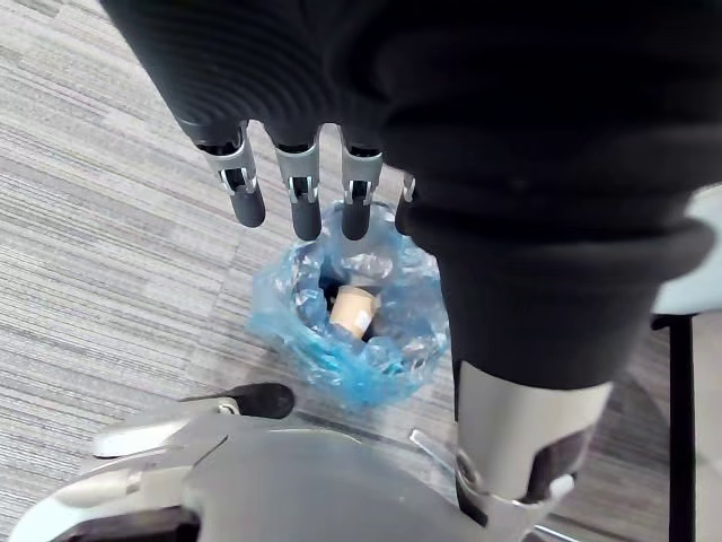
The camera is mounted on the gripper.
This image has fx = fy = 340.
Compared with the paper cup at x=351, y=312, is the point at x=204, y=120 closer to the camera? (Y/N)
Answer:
Y
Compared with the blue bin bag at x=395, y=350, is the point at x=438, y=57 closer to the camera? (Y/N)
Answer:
Y
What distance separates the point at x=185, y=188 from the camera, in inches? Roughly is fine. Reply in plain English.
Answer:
From the viewpoint of this photo, the point at x=185, y=188 is 24 in away.
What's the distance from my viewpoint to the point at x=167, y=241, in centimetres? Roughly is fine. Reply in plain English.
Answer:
The estimated depth of the point at x=167, y=241 from the camera is 57 cm.
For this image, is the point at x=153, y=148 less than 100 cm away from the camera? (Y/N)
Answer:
Y
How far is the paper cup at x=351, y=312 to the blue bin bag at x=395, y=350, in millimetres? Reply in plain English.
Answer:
In the real scene, the paper cup at x=351, y=312 and the blue bin bag at x=395, y=350 are separated by 219 mm, point to point.
